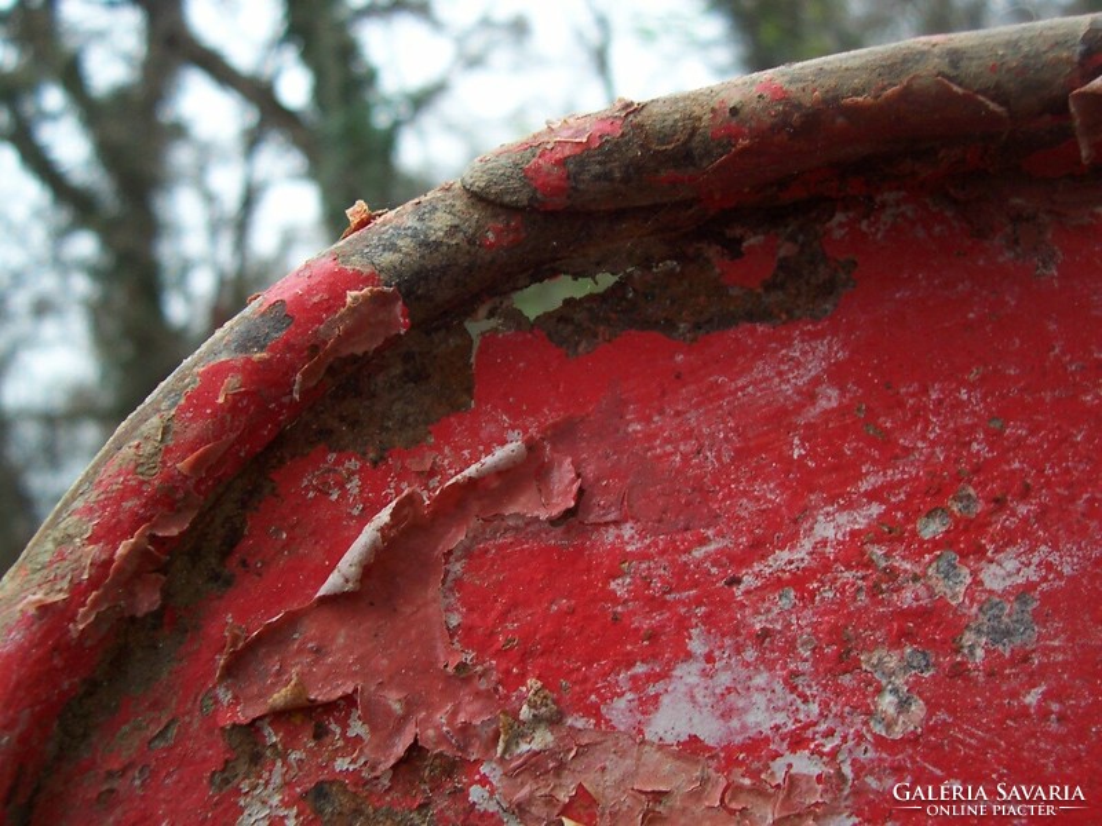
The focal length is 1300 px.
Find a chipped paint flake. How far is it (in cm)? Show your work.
Position in the image: (397, 617)
Edge pixels: (229, 722), (546, 446)
Size in pixels = √((546 - 229)² + (722 - 446)²) = 420 px
Real size ≈ 4.0 cm
Depth = focal length × real size / size in pixels = 1300 × 4.0 / 420 = 12.4 cm
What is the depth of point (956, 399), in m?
0.13
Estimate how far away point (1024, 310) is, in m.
0.13
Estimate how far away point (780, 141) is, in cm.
12.5
